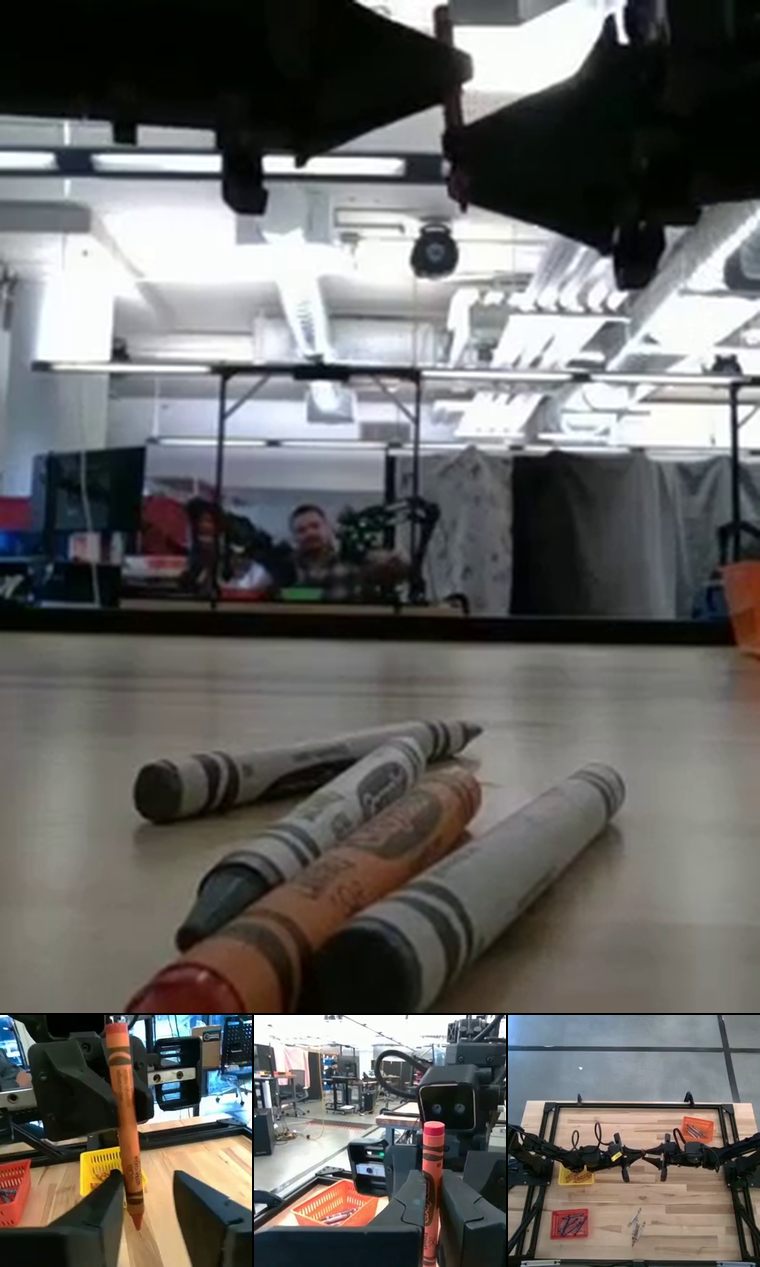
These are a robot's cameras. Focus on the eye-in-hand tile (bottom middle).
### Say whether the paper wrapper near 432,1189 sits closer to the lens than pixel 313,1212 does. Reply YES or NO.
YES

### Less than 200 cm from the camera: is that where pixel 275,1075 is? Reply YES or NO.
NO

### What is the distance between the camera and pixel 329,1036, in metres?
5.318 m

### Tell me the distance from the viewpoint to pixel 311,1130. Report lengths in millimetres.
4609 mm

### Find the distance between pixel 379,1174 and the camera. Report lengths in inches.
8.3 in

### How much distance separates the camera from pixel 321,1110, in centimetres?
610.7 cm

